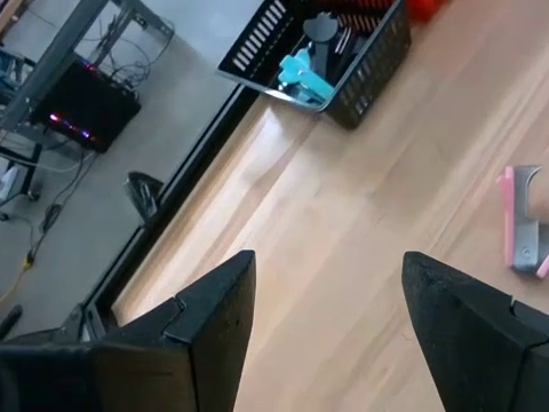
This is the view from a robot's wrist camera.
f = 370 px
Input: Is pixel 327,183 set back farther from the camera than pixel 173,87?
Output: Nope.
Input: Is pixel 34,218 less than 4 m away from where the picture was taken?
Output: Yep.
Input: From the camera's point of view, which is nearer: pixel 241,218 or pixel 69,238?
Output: Pixel 241,218.
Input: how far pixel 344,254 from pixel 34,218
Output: 3.17 m.
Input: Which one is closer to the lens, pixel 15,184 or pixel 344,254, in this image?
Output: Pixel 344,254.
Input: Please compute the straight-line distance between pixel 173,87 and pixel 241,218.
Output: 2.24 m.
